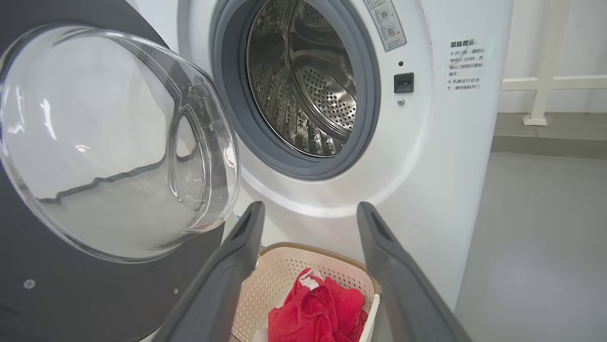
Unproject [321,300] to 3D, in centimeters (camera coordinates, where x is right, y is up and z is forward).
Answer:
(3.5, -20.8, 43.2)

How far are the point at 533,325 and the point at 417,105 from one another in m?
0.491

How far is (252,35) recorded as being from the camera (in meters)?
0.458

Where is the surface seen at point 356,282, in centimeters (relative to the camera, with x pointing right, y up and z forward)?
(10.9, -19.1, 47.2)

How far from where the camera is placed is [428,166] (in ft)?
0.978

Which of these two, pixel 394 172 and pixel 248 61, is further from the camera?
pixel 248 61

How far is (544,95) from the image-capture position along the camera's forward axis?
0.847 meters

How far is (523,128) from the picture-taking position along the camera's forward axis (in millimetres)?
873

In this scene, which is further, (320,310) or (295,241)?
(295,241)

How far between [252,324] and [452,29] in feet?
1.972

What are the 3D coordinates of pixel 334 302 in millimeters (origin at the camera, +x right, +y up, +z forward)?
(60, -215, 438)

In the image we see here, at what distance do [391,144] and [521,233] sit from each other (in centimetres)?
55.1

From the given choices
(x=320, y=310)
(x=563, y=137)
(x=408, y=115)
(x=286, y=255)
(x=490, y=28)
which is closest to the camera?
(x=490, y=28)

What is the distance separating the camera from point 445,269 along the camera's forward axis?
14.72 inches

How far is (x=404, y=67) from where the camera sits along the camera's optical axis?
27.0 cm

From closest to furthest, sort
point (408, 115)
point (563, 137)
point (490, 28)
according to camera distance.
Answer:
point (490, 28)
point (408, 115)
point (563, 137)

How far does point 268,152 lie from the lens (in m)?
0.508

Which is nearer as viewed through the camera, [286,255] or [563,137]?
[286,255]

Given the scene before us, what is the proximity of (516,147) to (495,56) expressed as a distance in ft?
3.017

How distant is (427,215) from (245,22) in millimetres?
445

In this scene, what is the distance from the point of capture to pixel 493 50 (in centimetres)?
20.6

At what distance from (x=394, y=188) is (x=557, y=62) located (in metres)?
1.001

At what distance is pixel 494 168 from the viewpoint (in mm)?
823
